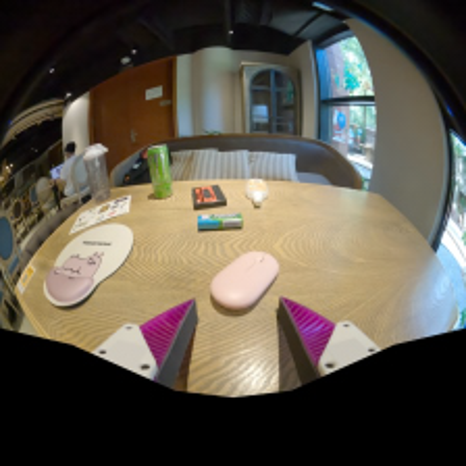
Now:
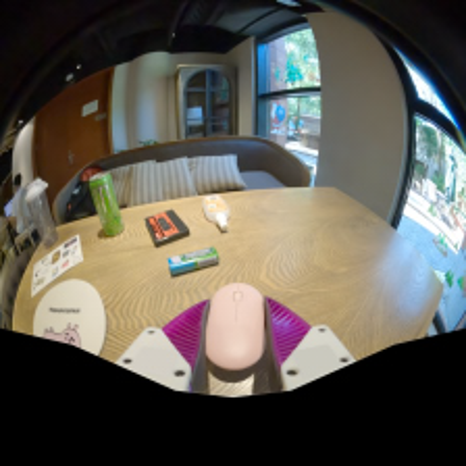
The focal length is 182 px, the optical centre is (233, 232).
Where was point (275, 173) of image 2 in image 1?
[331, 178]
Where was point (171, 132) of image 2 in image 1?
[237, 126]
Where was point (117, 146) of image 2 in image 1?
[182, 132]
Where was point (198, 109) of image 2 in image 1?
[263, 107]
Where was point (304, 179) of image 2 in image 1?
[355, 186]
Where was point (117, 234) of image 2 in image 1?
[165, 197]
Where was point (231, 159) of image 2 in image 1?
[290, 158]
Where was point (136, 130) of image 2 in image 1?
[202, 120]
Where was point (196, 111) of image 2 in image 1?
[261, 109]
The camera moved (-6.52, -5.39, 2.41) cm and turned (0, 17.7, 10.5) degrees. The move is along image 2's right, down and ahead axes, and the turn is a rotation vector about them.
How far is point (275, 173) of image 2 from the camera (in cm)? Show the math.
Same point in image 1: (331, 178)
Lens distortion: too large to triangulate
Depth by eye ≈ 130.1 cm
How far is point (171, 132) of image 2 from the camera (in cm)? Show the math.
Same point in image 1: (237, 126)
Lens distortion: too large to triangulate
Depth by eye ≈ 235.0 cm
